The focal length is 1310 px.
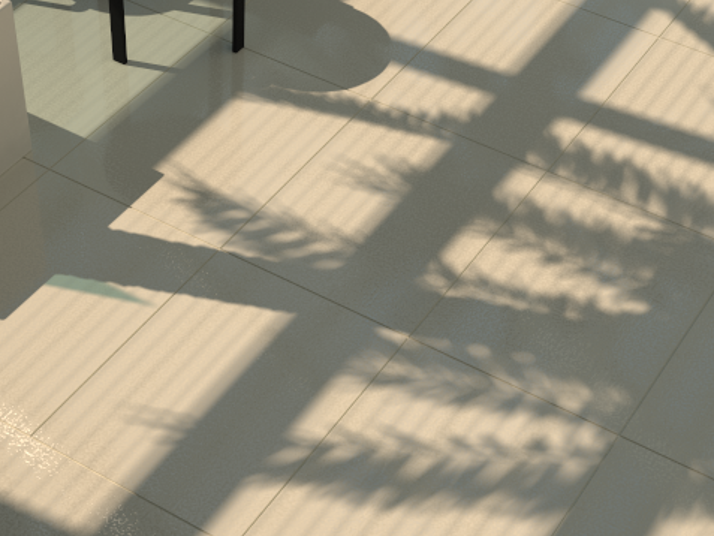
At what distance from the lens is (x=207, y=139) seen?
5.54 meters

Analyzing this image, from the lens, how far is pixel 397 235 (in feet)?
17.0

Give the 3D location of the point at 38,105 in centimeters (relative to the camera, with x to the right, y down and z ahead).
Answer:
(-133, -66, 563)

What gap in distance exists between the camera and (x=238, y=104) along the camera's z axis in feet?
18.8

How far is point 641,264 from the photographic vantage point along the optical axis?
5.17 m

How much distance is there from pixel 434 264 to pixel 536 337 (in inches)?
19.9

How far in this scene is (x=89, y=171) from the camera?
5.34 meters

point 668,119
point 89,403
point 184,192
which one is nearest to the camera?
point 89,403

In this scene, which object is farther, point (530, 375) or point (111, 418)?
point (530, 375)

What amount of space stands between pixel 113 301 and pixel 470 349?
4.29ft

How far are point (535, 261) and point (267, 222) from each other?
103 cm

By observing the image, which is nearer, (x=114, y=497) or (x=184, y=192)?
(x=114, y=497)

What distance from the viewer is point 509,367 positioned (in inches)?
186

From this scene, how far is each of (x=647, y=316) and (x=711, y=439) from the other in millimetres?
600

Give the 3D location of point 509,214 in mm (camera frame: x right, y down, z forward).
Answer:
(590, -191, 5331)

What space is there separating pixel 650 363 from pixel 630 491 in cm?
61

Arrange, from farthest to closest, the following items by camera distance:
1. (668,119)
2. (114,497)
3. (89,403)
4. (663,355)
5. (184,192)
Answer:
(668,119) → (184,192) → (663,355) → (89,403) → (114,497)

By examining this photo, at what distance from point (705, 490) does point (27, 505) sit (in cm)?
223

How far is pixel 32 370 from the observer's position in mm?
4520

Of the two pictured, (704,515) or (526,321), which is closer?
(704,515)

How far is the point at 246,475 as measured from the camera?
4.25 meters

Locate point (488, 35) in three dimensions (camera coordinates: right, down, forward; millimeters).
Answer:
(570, -994, 6232)

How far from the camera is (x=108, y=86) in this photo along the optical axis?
227 inches
